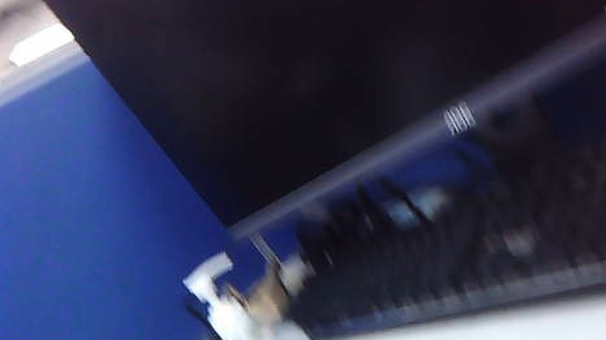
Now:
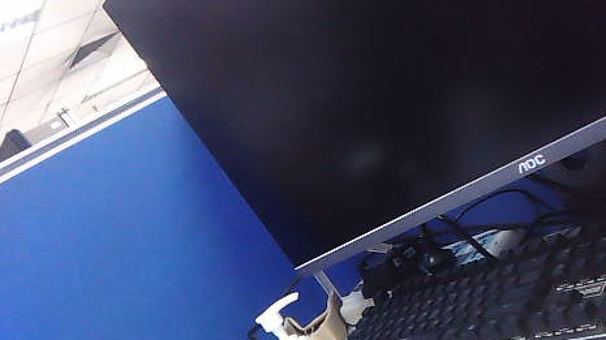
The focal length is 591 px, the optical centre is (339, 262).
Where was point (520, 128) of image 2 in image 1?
[448, 84]
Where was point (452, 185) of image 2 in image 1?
[383, 145]
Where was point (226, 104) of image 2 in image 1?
[145, 64]
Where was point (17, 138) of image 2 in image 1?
out of view
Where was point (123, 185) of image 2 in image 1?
[42, 154]
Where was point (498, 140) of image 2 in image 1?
[426, 97]
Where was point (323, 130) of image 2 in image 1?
[250, 90]
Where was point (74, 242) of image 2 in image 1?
out of view
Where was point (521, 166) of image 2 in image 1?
[450, 123]
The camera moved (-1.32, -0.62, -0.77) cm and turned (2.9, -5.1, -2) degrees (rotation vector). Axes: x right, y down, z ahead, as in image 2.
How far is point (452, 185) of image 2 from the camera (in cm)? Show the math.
Same point in image 1: (383, 145)
Lens distortion: small
Without the rotation = (383, 145) rotated by (-2.9, 5.1, 2) degrees = (439, 177)
Disparity in x = 439 − 452 = -13 px
Pixels from centre = 439 − 339 = 100 px
Depth = (focal length × move right − pixels from centre × move ahead) / disparity = (591 × (-1.32) − 100 × (-0.77)) / (-13) = (-780.12 − (-77)) / (-13) = -703.12 / (-13) = 54.1 cm
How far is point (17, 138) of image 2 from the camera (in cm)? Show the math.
Same point in image 1: out of view, so can't triangulate
Estimated depth ≈ 97.4 cm
